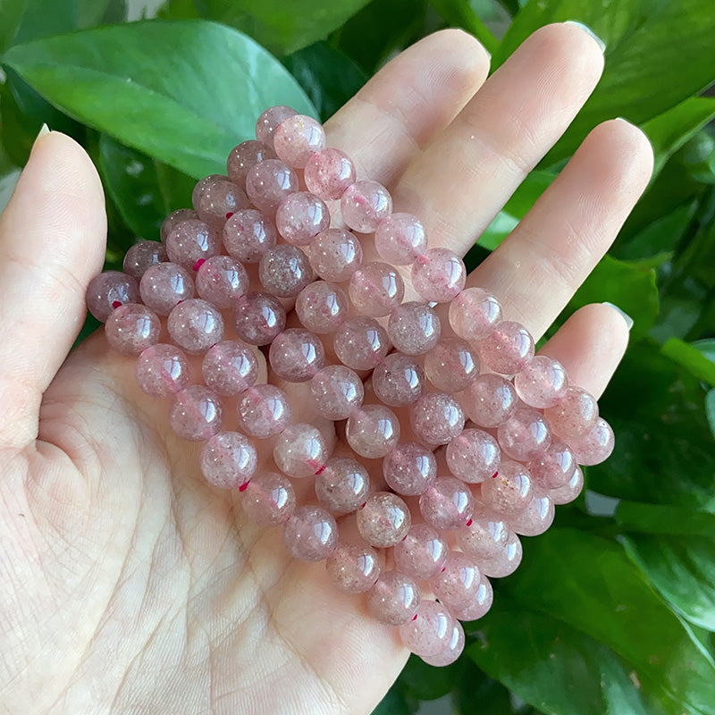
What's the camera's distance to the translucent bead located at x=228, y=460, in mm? 187 mm
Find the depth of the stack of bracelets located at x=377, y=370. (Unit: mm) 194 mm
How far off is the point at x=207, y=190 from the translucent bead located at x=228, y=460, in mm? 45 mm
